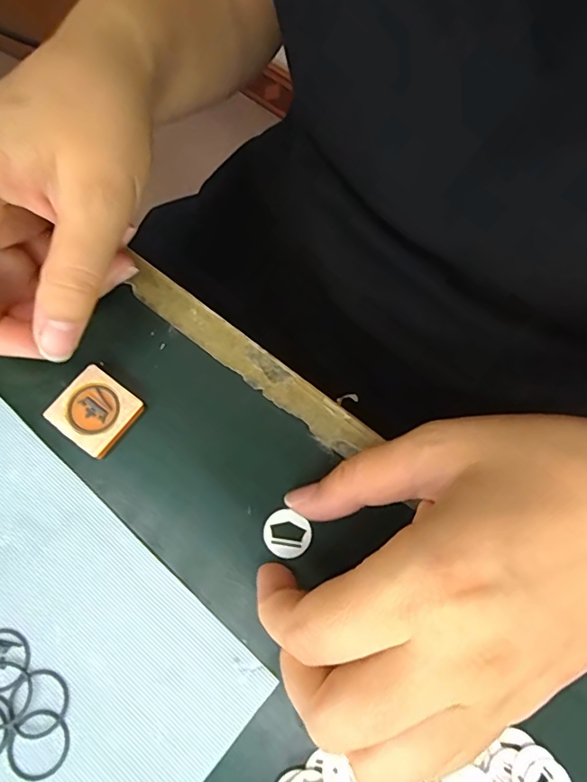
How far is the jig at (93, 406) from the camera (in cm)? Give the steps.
Endpoints: (118, 382), (69, 439)
True size ≈ 3.1 cm
Size in pixels = √((118 - 69)² + (439 - 382)²) = 75 px
Focal length ≈ 510 px
Depth = focal length × true size / size in pixels = 510 × 3.1 / 75 = 21.1 cm
